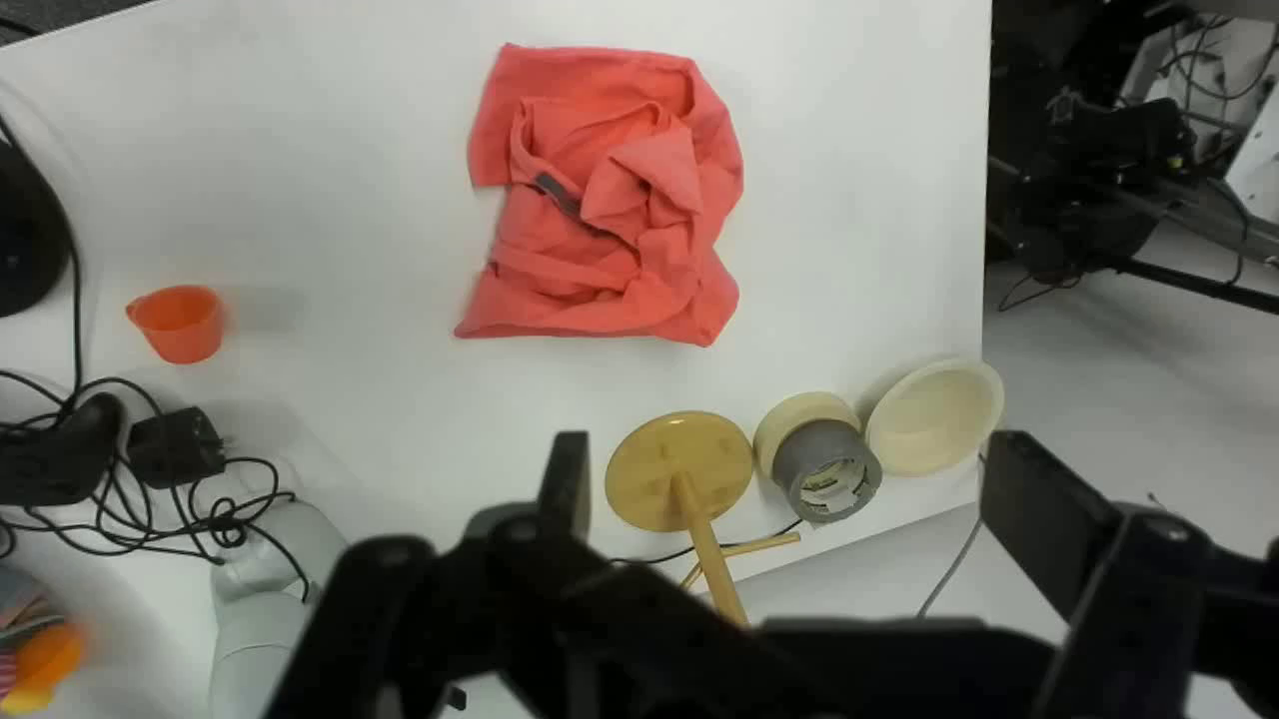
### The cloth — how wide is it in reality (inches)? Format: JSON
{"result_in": 7.1}

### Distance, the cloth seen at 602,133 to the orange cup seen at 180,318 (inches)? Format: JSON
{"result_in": 14.4}

